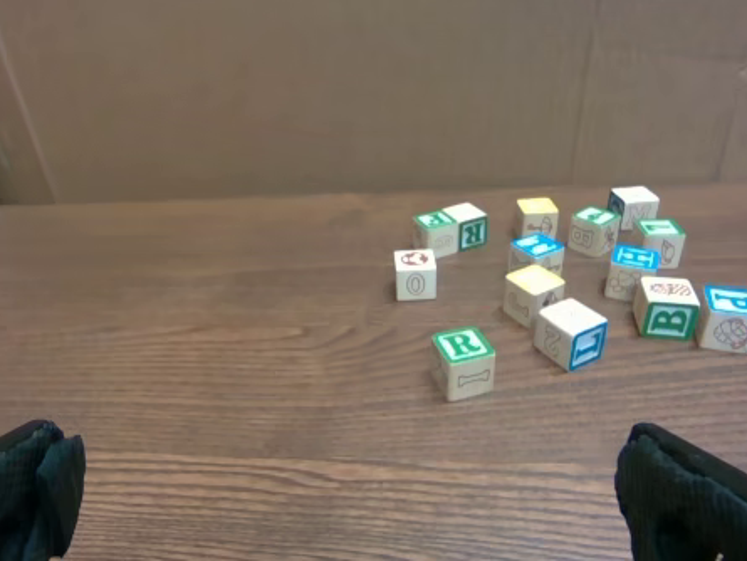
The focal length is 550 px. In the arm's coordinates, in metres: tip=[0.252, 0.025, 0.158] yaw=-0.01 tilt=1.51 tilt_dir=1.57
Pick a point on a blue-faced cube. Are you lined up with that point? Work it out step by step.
Blue-faced cube: pixel (734, 318)
Spot straight below the gripper: below the picture
Error right in the picture ≈ 0.241 m
Error up in the picture ≈ 0.208 m
Picture right, in the arm's axes = (cos(yaw), sin(yaw)) = (cos(-0.01), sin(-0.01)) = (1.000, -0.010)
Picture up, in the arm's axes = (-sin(yaw), cos(yaw)) = (0.010, 1.000)
Move = error right × picture right + error up × picture up = 0.241 × (1.000, -0.010) + 0.208 × (0.010, 1.000) = (0.243, 0.206) m
New position = tip + move = (0.252, 0.025) + (0.243, 0.206) = (0.495, 0.231) m
Distance to move = √(0.243² + 0.206²) = 0.319 m
Lined up (within 0.02 m)? 0.319 ≥ 0.02, so no
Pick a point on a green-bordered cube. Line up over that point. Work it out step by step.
Green-bordered cube: pixel (465, 356)
Spot straight below the gripper: below the picture
Error right in the picture ≈ 0.070 m
Error up in the picture ≈ 0.185 m
Picture right, in the arm's axes = (cos(yaw), sin(yaw)) = (cos(-0.01), sin(-0.01)) = (1.000, -0.010)
Picture up, in the arm's axes = (-sin(yaw), cos(yaw)) = (0.010, 1.000)
Move = error right × picture right + error up × picture up = 0.070 × (1.000, -0.010) + 0.185 × (0.010, 1.000) = (0.072, 0.184) m
New position = tip + move = (0.252, 0.025) + (0.072, 0.184) = (0.324, 0.209) m
Distance to move = √(0.072² + 0.184²) = 0.198 m
Lined up to begin with (within 0.02 m)? 0.198 ≥ 0.02, so no
